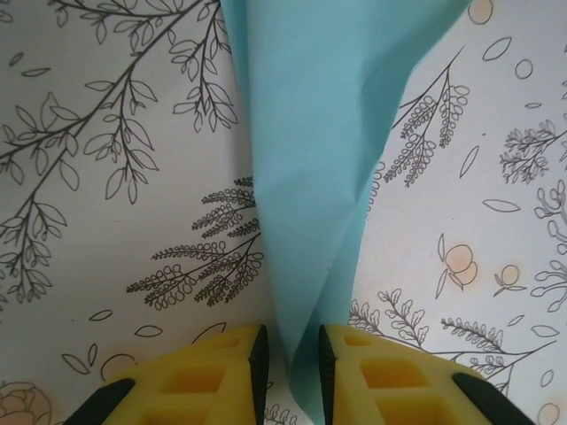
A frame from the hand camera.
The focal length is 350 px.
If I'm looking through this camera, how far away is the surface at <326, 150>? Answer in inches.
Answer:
It's about 4 in away.
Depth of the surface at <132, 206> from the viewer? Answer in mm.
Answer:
Roughly 84 mm.
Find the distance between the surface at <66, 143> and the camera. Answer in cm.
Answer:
It's 8 cm away.
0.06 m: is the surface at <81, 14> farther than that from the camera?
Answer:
Yes.
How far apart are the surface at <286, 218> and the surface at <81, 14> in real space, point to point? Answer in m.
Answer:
About 0.07 m.
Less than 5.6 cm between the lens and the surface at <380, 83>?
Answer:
No.
